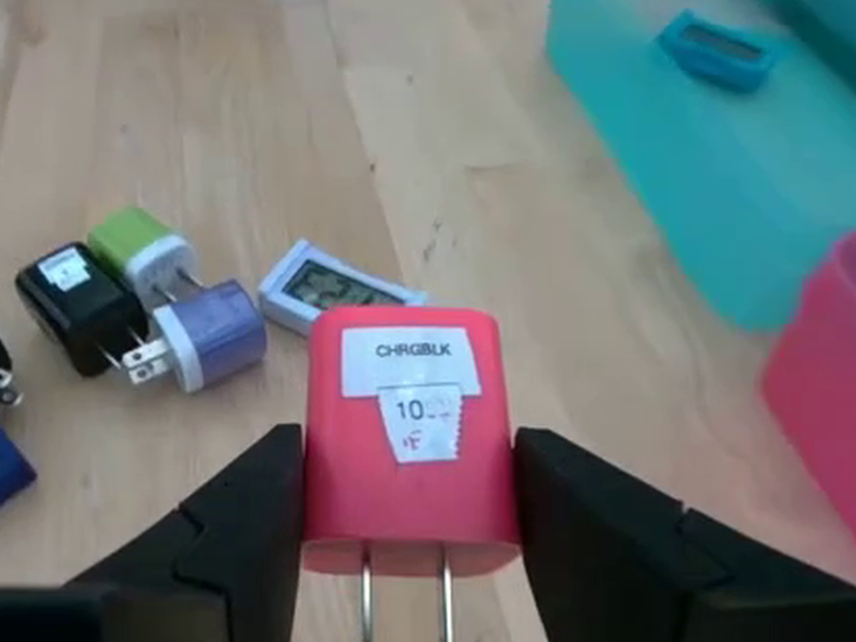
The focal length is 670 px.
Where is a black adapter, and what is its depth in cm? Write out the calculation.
Position in the image: (84, 308)
Endpoints: (43, 257), (123, 353)
Size in pixels = √((123 - 43)² + (353 - 257)²) = 125 px
Actual size ≈ 4.7 cm
Distance from the camera = focal length × actual size / size in pixels = 670 × 4.7 / 125 = 25.2 cm
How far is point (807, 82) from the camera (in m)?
0.398
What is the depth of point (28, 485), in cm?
23.2
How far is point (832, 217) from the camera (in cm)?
32.8
